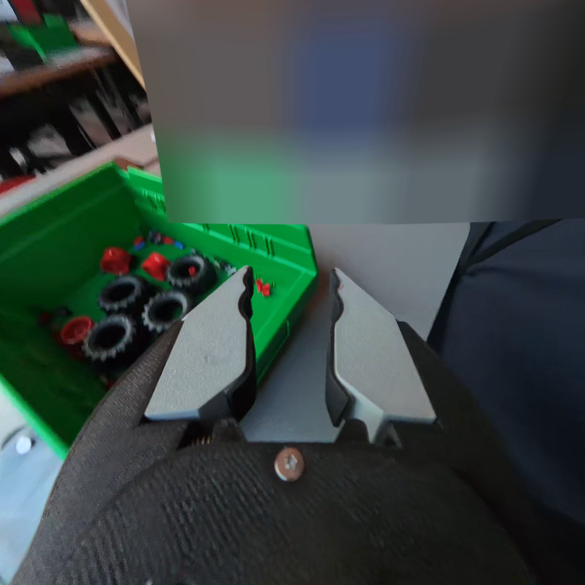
**Question:** Say the depth of the green bin located at (285, 253). Roughly is fine.
**Answer:** Around 25 cm.

**Question:** Depth estimate for the dark sleeve located at (522, 348), please. Roughly is fine.
**Answer:** 21 cm.

**Question:** distance from camera to point (21, 523)? Roughly is fine.
**Answer:** Maybe 18 cm.

**Question:** In this picture, how far from the camera is point (259, 313)? Roughly is fine.
**Answer:** Roughly 28 cm from the viewpoint.

**Question:** Point (406, 363) is how far from the camera? Roughly is fine.
**Answer:** It's about 8 cm away.

